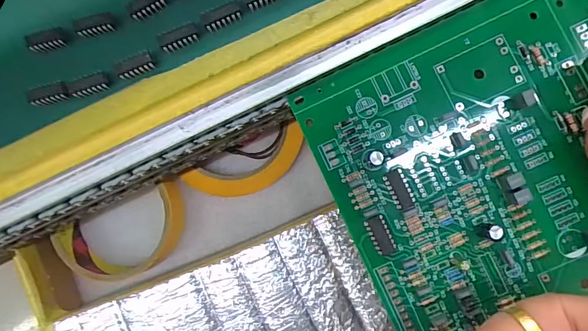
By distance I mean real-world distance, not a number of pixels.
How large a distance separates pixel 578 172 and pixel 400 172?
0.269 feet

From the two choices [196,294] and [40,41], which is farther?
[196,294]

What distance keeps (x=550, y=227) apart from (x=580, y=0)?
10.9 centimetres

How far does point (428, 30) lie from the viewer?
194 millimetres

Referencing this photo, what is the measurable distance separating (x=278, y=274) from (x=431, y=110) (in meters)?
0.166

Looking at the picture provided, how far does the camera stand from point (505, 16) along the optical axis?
18.9 cm

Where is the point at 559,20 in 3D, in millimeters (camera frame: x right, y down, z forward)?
(127, -69, 187)

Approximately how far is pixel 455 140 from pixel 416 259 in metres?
0.060

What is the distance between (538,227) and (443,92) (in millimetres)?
78

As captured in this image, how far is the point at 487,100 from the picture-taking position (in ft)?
0.620

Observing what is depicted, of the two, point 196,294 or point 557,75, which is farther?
point 196,294

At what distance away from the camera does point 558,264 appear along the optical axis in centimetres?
18.4

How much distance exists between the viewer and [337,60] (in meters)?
0.192

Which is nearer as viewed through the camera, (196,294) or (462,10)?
(462,10)

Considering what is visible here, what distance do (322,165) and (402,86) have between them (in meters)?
0.055

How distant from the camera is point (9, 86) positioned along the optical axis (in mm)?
222

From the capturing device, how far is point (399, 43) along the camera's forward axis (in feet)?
0.640

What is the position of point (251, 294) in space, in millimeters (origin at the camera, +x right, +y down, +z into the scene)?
(-32, 96, 291)

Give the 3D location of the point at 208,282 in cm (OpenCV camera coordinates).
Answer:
(-6.4, 8.8, 29.5)

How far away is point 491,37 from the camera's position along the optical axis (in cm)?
18.9

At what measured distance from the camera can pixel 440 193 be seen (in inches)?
7.44
